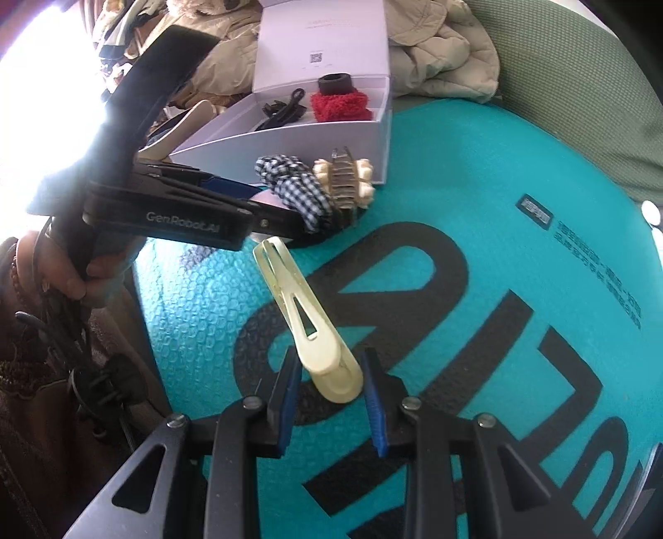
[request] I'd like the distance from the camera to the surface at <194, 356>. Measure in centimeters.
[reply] Looks like 14.9 centimeters.
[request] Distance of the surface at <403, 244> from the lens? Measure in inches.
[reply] Somewhere near 6.9 inches.
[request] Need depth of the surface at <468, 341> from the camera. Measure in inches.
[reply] Estimated at 5.2 inches.
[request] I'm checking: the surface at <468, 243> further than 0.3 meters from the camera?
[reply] no
